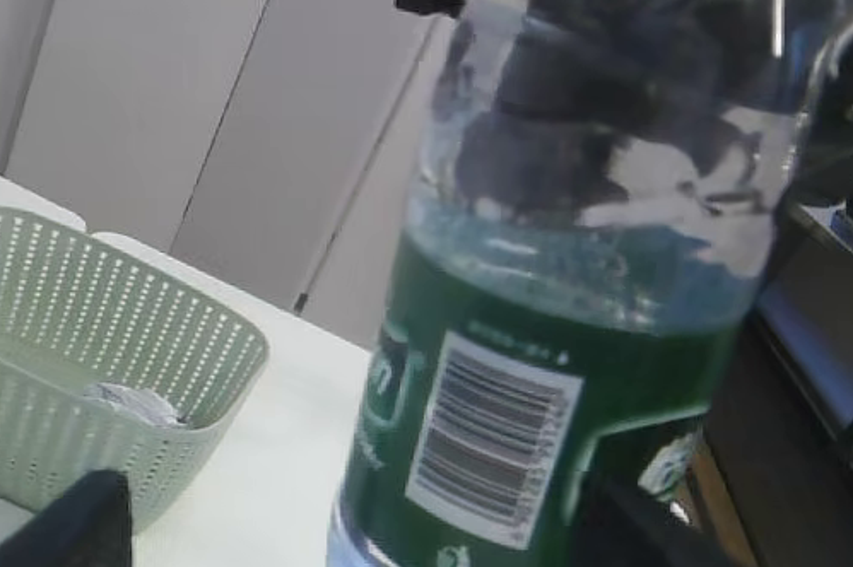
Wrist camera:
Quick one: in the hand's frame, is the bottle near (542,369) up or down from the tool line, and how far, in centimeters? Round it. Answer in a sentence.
The up/down move of the end effector in its own frame that lines it up with the bottle near (542,369) is 2 cm up.
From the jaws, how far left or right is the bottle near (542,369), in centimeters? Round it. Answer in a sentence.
The lateral offset of the bottle near (542,369) from the gripper fingertips is 3 cm to the right.
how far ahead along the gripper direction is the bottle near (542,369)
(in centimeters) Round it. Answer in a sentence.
Along the tool axis, the bottle near (542,369) sits beyond the tool tip by 1 cm.
